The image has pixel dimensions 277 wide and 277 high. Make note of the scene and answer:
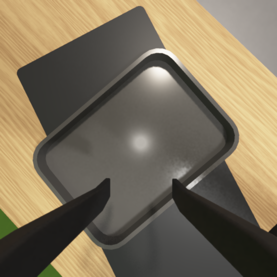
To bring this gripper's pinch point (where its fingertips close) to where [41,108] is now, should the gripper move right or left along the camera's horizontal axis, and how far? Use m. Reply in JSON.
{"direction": "left", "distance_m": 0.177}

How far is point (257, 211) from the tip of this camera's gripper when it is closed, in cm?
23.5

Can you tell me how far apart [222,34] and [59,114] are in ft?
1.054

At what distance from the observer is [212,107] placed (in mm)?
229

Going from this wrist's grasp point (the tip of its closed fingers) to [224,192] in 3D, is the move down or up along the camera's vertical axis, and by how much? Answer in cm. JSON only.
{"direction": "down", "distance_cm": 4.2}

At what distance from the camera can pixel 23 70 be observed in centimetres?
25.7

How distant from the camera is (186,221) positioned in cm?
24.4

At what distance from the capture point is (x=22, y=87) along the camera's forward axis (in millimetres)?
257

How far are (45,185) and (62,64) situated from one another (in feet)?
0.714

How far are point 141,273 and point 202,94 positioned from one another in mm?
317

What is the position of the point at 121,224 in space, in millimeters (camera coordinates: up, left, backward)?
(-147, 29, -243)

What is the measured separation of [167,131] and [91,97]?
0.483 feet

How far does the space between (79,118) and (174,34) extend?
22.3cm

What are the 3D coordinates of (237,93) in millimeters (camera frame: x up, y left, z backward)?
(78, -172, -246)

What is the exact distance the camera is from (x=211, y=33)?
250mm

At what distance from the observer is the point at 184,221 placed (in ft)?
0.799

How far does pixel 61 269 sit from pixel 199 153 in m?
0.313

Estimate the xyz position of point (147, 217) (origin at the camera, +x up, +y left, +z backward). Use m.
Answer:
(-0.125, -0.015, -0.224)

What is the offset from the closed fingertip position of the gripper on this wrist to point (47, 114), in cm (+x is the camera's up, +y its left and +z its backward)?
(9.4, 16.6, -11.1)

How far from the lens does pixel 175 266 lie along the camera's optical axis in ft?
0.796

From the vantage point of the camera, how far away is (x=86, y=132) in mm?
248

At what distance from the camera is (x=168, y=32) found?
25.2 centimetres
